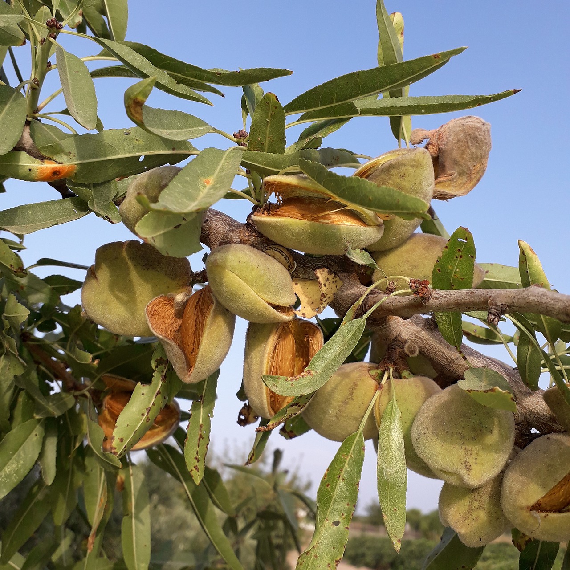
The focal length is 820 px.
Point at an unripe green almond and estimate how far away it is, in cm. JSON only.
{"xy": [414, 260], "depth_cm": 28.3}
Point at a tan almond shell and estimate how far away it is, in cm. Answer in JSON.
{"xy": [130, 284], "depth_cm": 27.8}
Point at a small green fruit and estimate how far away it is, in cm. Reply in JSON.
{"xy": [313, 219], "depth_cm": 26.0}
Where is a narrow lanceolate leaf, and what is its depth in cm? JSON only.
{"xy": [402, 106], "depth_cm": 26.6}
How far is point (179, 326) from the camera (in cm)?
27.8
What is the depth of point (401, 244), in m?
0.285
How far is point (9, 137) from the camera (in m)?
0.271
